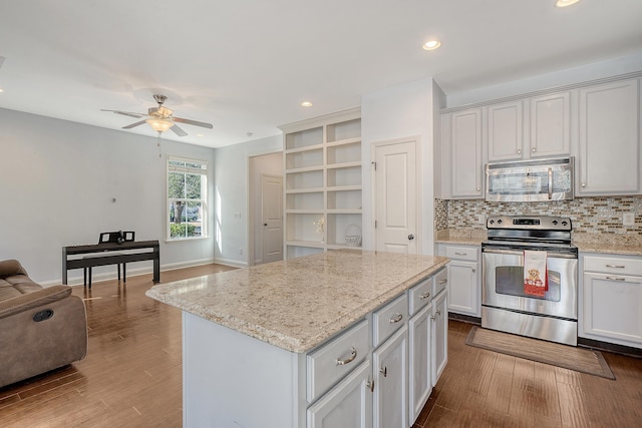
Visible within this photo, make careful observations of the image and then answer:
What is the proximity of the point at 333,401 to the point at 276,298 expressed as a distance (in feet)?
1.43

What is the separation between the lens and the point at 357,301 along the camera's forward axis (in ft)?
3.91

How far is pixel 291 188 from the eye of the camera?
5238mm

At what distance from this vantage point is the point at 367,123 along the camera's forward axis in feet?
12.8

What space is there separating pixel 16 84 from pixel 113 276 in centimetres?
326

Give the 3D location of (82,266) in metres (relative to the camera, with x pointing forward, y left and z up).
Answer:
(4.33, 3.45, -0.75)

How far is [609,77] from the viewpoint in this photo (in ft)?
9.16

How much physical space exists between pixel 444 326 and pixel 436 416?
1.89 ft

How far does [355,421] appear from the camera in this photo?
114 centimetres

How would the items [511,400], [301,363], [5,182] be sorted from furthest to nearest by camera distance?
1. [5,182]
2. [511,400]
3. [301,363]

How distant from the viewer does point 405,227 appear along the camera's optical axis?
3607mm

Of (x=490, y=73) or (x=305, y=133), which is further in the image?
(x=305, y=133)

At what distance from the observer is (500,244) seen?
10.4 feet

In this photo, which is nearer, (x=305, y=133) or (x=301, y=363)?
(x=301, y=363)

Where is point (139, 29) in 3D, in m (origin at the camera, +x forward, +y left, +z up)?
(2.42, 1.46, 1.49)

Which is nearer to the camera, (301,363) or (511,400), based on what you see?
(301,363)

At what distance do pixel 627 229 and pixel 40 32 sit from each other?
5.62 metres

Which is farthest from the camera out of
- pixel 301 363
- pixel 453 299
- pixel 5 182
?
pixel 5 182

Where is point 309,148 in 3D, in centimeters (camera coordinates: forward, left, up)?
(480, 19, 105)

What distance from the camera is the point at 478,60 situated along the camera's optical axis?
9.77ft

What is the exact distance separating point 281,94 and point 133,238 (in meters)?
3.63

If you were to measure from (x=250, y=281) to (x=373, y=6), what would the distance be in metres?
2.10

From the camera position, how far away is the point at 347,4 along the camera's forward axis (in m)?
2.15
